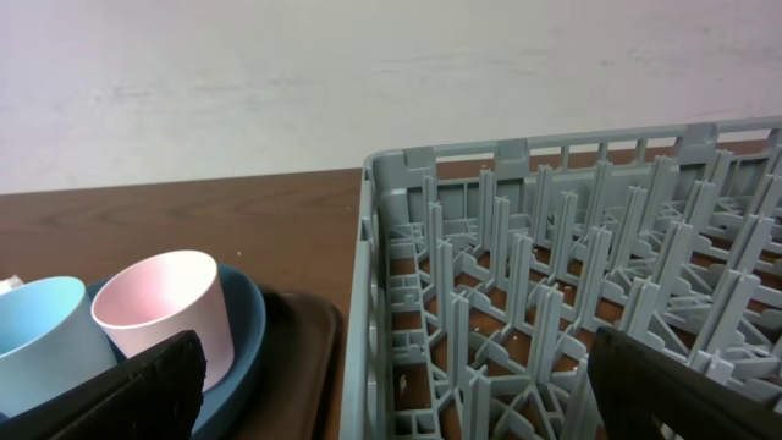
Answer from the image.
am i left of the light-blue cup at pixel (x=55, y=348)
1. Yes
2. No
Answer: 2.
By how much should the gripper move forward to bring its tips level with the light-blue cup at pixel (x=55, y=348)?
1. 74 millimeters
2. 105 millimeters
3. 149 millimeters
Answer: 2.
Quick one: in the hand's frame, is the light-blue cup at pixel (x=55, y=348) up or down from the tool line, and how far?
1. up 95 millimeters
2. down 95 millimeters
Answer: 2.
